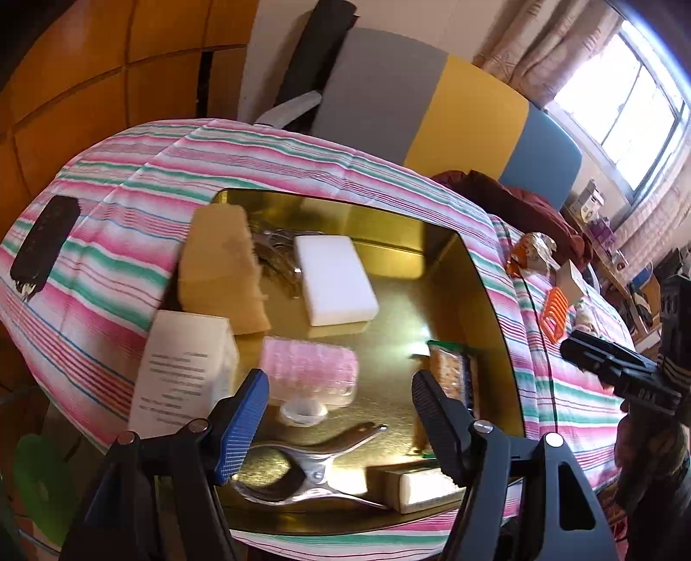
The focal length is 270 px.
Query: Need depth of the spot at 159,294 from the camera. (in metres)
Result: roughly 0.193 m
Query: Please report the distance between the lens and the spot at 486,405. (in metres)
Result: roughly 0.196 m
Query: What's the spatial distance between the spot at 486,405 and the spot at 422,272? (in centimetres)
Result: roughly 16.5 cm
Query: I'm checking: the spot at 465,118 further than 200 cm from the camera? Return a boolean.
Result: false
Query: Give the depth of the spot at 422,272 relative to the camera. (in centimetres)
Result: roughly 29.7 cm
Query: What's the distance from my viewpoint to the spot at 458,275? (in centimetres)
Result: roughly 27.0 cm
